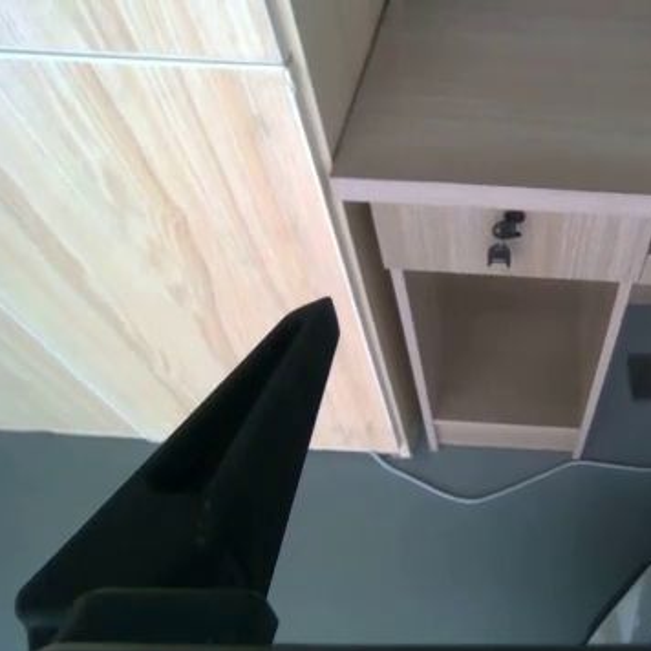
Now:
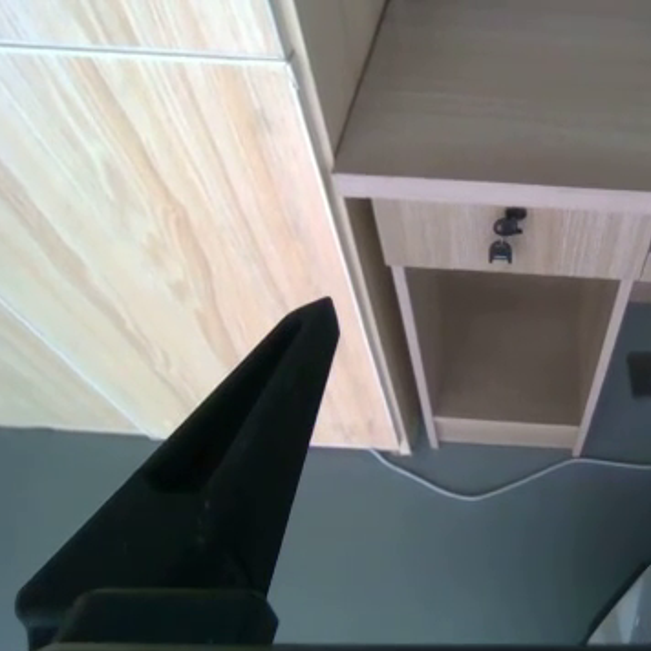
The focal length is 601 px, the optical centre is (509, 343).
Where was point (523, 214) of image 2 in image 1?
[522, 218]
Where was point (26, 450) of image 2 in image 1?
[26, 454]
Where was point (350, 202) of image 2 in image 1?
[348, 205]
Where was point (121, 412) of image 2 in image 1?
[120, 415]
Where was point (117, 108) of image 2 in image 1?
[116, 113]
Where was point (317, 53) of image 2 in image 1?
[314, 58]
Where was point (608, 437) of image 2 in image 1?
[608, 440]
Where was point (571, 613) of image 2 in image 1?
[571, 614]
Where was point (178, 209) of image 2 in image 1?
[177, 213]
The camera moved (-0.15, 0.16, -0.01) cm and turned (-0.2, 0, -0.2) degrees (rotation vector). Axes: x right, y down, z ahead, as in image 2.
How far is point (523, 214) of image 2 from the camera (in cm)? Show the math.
In image 1: (522, 218)
Lens distortion: small
With the camera's turn undone = (522, 218) rotated by (0.2, 0, 0.2) degrees = (522, 216)
Shift in y = 216 - 214 = 2 px, too small to triangulate
Estimated depth ~ 60.9 cm
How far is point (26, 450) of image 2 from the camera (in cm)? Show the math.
In image 1: (26, 454)
Lens distortion: small
With the camera's turn undone = (26, 454) rotated by (0.2, 0, 0.2) degrees = (26, 450)
Shift in x = 26 - 26 = 0 px, too small to triangulate
Estimated depth ~ 114.5 cm
